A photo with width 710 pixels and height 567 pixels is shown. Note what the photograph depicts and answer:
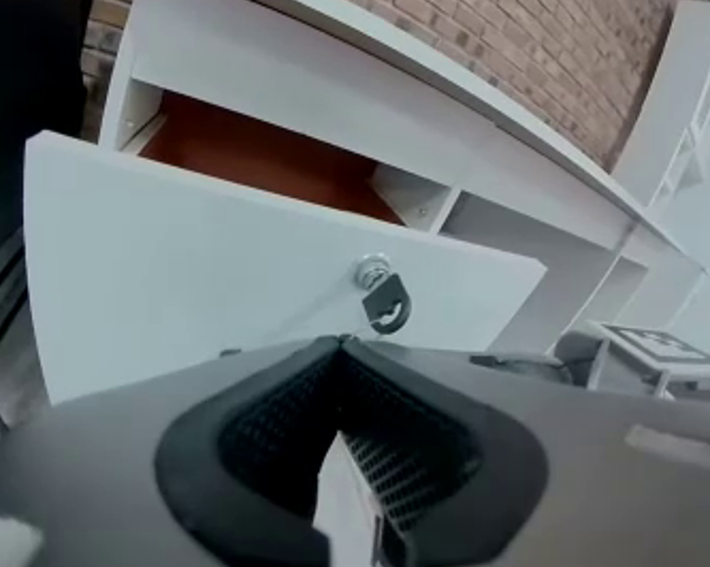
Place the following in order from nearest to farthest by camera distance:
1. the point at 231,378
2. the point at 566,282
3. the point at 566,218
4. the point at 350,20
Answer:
1. the point at 231,378
2. the point at 350,20
3. the point at 566,218
4. the point at 566,282

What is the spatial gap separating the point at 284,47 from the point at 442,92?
142 mm

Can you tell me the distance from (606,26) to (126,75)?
162.0 centimetres

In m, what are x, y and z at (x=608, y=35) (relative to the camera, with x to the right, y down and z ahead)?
(1.088, -0.931, 0.872)

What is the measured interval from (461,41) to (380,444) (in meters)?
0.997

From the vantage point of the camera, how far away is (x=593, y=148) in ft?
4.141

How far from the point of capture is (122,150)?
0.704ft

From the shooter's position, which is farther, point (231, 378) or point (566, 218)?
point (566, 218)

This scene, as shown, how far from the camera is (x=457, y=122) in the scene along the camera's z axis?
0.874ft

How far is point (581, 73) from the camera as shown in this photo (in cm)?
94.8

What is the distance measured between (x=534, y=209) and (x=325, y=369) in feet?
1.310

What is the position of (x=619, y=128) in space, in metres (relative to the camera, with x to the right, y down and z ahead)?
(1.372, -0.688, 1.259)

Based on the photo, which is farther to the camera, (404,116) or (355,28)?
(404,116)

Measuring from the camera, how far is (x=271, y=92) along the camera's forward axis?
0.201 metres

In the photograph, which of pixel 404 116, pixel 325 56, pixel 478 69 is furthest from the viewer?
pixel 478 69

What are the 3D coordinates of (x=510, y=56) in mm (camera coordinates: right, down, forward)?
(519, -692, 804)

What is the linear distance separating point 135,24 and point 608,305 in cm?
115.0

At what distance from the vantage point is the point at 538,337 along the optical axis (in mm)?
754

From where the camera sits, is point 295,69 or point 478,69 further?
point 478,69

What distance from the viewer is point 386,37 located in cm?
14.8

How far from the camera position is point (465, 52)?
29.45 inches

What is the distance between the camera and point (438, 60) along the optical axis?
16.6cm

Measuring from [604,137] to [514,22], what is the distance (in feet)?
2.938
